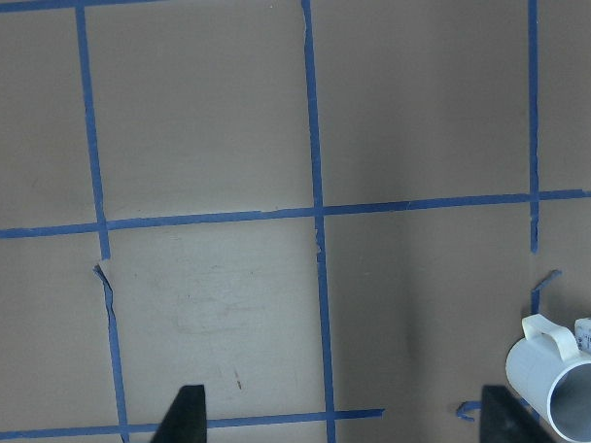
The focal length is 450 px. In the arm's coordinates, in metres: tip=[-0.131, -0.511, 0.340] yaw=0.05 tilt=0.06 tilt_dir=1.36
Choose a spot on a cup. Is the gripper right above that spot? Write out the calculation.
Cup: pixel (553, 363)
Going straight down, the gripper lands at: (314, 268)
Error right in the picture ≈ 0.232 m
Error up in the picture ≈ -0.091 m
Picture right, in the arm's axes = (cos(yaw), sin(yaw)) = (cos(0.05), sin(0.05)) = (0.999, 0.050)
Picture up, in the arm's axes = (-sin(yaw), cos(yaw)) = (-0.050, 0.999)
Move = error right × picture right + error up × picture up = 0.232 × (0.999, 0.050) + (-0.091) × (-0.050, 0.999) = (0.236, -0.079) m
Target = tip + move = (-0.131, -0.511) + (0.236, -0.079) = (0.105, -0.590) m
Length of the move = √(0.236² + (-0.079)²) = 0.249 m
Lined up (within 0.02 m)? 0.249 ≥ 0.02, so no
